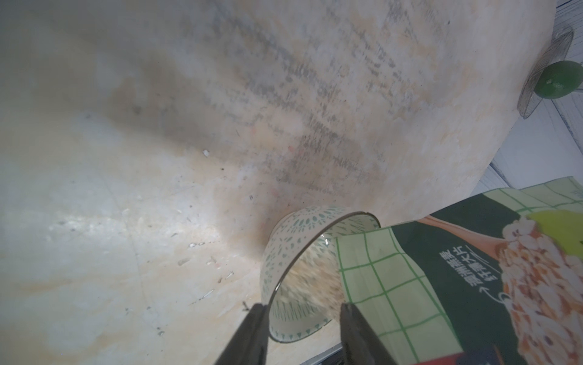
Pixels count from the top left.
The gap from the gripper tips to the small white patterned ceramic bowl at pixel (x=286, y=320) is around 91 mm.
